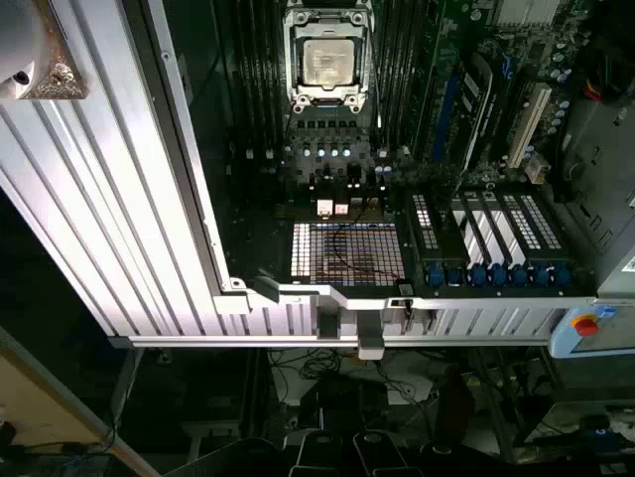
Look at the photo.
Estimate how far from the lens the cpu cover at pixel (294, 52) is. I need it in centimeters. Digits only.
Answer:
30.4
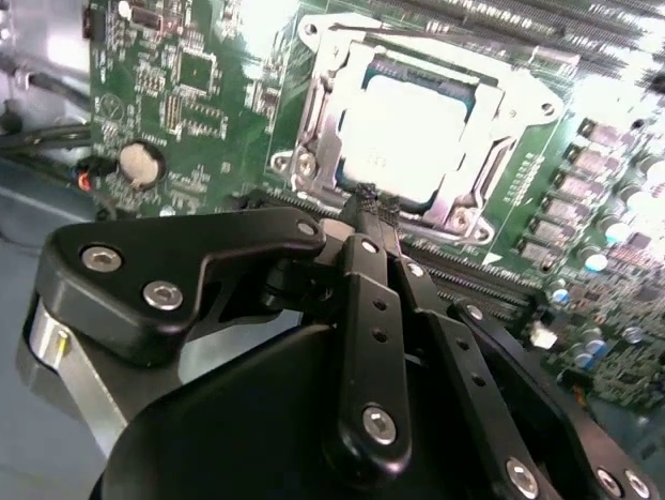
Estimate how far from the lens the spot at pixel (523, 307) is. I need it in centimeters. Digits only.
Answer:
19.4
